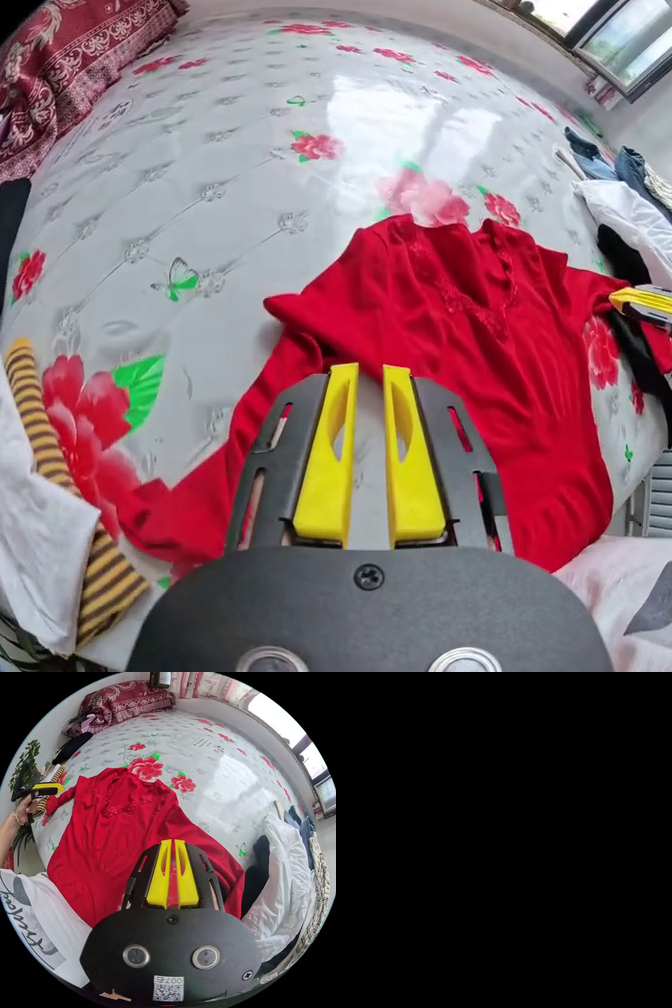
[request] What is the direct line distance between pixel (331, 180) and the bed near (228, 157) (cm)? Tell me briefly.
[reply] Around 13.8 cm.
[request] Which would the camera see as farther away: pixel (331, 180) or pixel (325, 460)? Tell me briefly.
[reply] Probably pixel (331, 180).
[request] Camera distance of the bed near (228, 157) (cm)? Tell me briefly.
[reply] 29.7 cm, roughly.
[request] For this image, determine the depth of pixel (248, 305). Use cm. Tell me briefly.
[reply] I'd say 23.6 cm.
